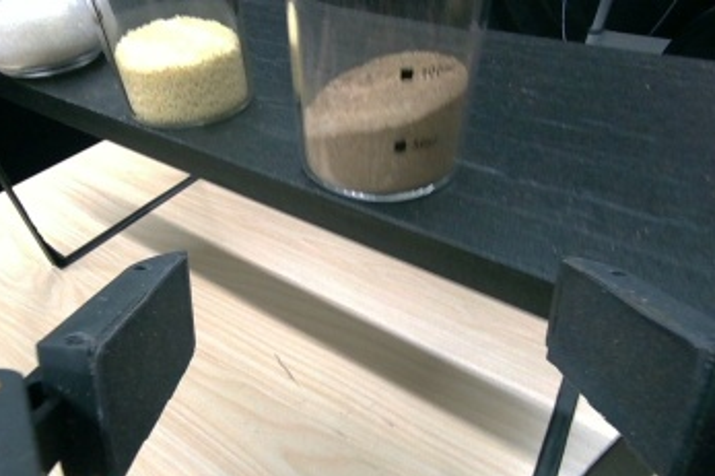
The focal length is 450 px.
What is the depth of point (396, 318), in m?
0.387
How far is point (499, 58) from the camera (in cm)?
23.9
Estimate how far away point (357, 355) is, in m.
0.360
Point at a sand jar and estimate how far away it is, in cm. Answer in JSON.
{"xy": [386, 54], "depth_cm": 11.9}
